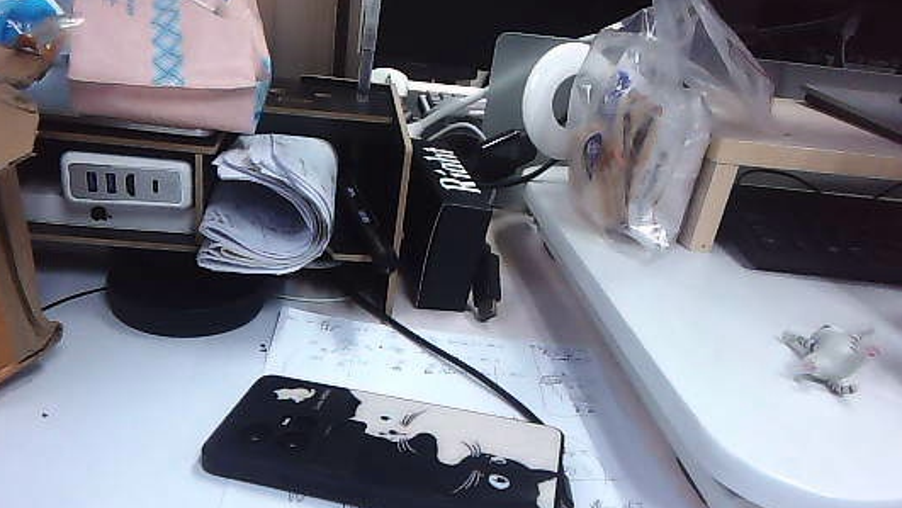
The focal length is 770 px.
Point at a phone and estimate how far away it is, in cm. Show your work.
Position in the image: (386, 457)
Endpoints: (220, 425), (569, 491)
Apparent span = √((569 - 220)² + (491 - 425)²) = 355 px
Physical span ≈ 17.0 cm
Distance from the camera = focal length · physical span / apparent span = 770 · 17.0 / 355 = 36.9 cm
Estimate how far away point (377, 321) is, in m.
0.523
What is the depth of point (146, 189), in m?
0.477
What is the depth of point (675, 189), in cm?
53.2
